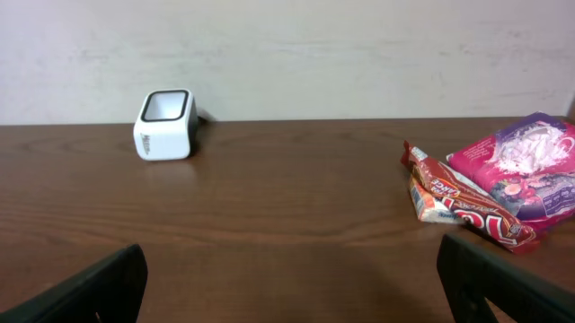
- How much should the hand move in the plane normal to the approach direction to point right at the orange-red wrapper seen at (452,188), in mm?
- Right by 194mm, down by 99mm
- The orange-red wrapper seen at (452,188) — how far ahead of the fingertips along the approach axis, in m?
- Approximately 0.224m
